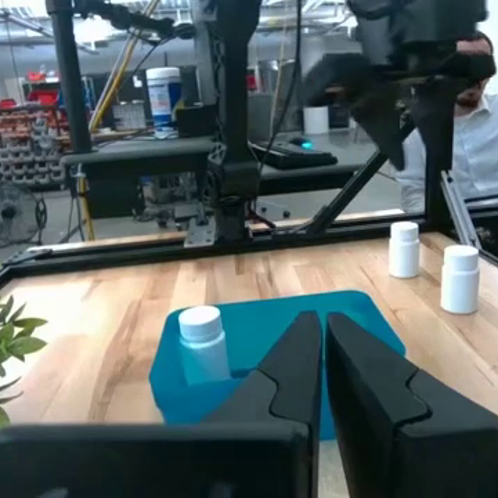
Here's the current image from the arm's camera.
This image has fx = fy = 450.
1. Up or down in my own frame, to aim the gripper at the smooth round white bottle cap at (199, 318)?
down
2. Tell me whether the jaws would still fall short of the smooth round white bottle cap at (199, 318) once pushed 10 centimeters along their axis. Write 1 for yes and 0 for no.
1
